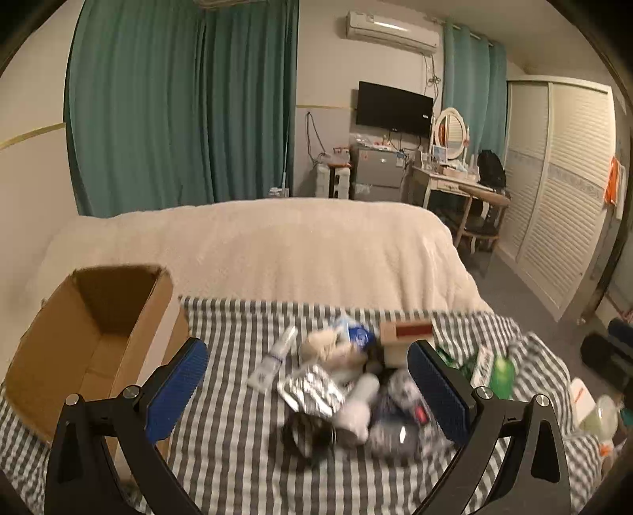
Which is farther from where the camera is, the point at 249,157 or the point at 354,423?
the point at 249,157

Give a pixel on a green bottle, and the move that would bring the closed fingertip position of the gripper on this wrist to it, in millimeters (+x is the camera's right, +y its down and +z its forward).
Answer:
(501, 374), offset (266, 107, 99)

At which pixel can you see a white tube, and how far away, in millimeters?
(273, 359), 347 millimeters

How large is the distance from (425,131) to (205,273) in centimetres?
228.2

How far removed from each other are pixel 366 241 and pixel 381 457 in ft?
1.452

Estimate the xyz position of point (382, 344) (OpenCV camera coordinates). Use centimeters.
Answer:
(9.8, 9.5, 29.4)

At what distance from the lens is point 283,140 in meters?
2.017

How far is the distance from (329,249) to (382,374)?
0.937ft

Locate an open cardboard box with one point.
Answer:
(91, 341)

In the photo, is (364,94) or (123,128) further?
(364,94)

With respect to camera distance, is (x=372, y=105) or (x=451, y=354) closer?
(x=451, y=354)

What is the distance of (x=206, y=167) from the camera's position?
6.849ft

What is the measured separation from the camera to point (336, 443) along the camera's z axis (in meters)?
0.245

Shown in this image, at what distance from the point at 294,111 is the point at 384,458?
2327 millimetres

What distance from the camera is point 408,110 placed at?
5.601 feet

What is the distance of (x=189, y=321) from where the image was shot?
0.395 m

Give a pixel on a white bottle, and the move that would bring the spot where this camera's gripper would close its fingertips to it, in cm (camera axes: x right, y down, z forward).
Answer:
[358, 400], offset (6.4, 12.5, 13.4)

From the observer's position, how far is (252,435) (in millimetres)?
247

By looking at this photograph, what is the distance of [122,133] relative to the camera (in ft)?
2.979

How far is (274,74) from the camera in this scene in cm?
166.3

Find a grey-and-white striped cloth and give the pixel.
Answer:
[237, 456]

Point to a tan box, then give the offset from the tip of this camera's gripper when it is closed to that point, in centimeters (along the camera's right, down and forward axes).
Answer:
[404, 337], offset (12.6, 5.1, 15.8)

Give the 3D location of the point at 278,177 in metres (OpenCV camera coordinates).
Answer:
(-0.275, -0.899, 2.225)
